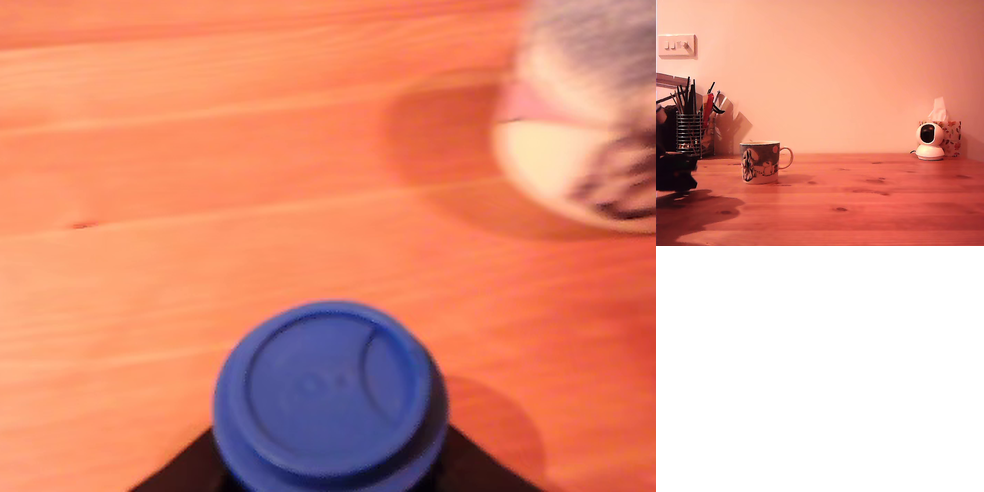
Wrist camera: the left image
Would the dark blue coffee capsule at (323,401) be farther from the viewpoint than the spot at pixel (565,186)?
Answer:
No.
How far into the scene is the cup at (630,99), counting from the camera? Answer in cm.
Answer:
The camera is 15.3 centimeters from the cup at (630,99).
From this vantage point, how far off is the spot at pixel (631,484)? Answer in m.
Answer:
Roughly 0.134 meters.
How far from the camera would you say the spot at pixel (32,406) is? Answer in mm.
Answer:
It's about 136 millimeters away.
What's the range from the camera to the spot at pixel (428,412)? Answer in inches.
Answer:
Roughly 3.7 inches from the viewpoint.
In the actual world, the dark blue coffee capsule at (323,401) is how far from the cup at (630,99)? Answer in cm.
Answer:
11.0 centimeters
